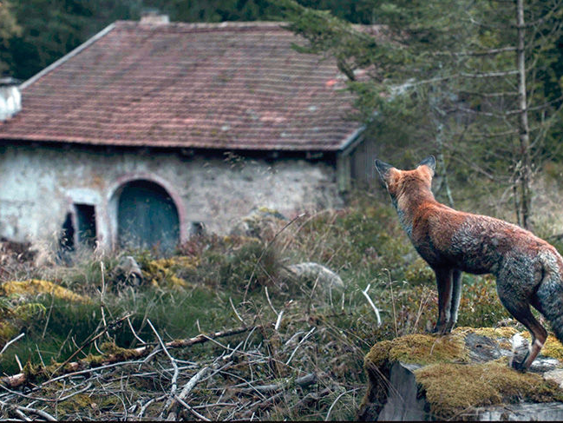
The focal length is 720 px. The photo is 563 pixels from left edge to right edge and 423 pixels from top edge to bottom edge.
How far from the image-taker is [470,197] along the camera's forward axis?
11169mm

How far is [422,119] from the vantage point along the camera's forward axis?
1267 cm

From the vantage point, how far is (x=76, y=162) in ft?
57.2

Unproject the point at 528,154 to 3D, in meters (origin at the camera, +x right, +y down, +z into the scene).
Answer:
(3.37, -0.78, 9.73)

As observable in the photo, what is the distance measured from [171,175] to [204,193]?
0.93 metres

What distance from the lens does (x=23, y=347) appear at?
19.8 ft

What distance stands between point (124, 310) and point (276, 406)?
258 cm

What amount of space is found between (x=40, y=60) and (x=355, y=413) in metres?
28.1

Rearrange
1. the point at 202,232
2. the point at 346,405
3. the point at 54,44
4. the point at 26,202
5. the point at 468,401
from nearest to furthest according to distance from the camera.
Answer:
the point at 468,401 → the point at 346,405 → the point at 202,232 → the point at 26,202 → the point at 54,44

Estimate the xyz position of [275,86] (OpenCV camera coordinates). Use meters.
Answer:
(-0.14, -2.99, 17.35)

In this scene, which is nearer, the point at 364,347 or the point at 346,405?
the point at 346,405

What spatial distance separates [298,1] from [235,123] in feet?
10.7

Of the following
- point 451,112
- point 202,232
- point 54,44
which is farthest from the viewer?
point 54,44

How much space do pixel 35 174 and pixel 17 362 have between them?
1298cm

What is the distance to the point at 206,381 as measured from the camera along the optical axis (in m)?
4.95

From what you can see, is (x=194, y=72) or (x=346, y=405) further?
(x=194, y=72)

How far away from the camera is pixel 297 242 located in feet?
29.1

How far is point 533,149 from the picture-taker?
12.9 m

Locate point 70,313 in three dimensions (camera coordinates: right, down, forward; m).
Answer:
(-1.86, 0.90, 6.49)

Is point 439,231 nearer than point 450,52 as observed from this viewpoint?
Yes

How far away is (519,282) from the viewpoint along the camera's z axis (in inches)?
143

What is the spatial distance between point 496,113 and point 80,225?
10.8 metres

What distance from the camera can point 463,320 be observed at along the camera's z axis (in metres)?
5.52
